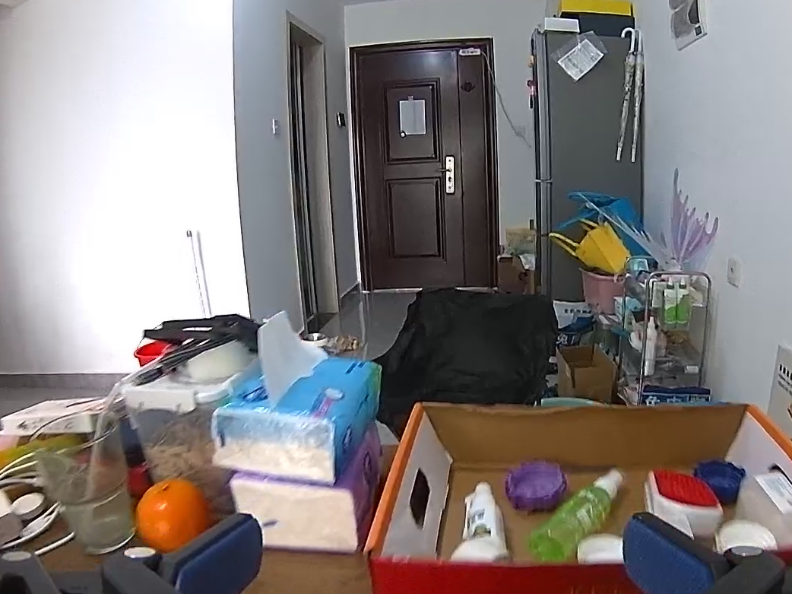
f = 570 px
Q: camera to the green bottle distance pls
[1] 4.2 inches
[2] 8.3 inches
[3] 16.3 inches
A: [3]
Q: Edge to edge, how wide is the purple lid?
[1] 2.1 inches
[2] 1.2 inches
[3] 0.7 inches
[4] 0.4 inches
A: [1]
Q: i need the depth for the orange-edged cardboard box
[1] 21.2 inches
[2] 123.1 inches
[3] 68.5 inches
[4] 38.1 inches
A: [1]
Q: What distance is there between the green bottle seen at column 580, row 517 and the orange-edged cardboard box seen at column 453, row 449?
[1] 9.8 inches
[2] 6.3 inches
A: [2]
